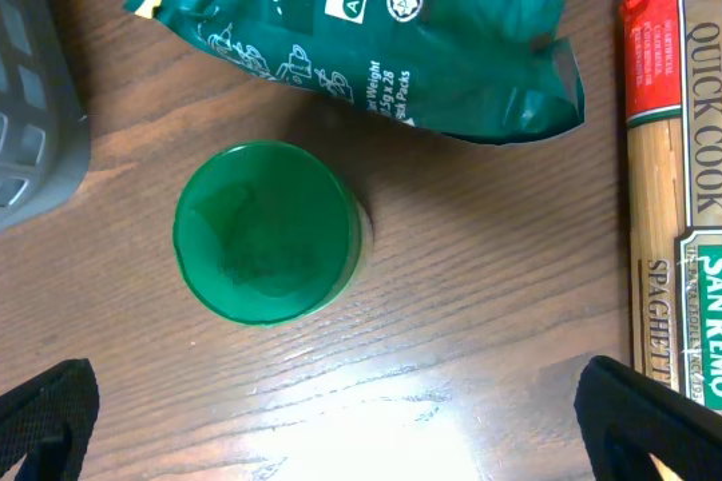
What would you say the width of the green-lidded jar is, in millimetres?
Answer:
About 66 millimeters across.
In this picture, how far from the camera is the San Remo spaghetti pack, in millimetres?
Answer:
177 millimeters.
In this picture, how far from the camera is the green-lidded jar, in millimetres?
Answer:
150 millimeters, roughly.
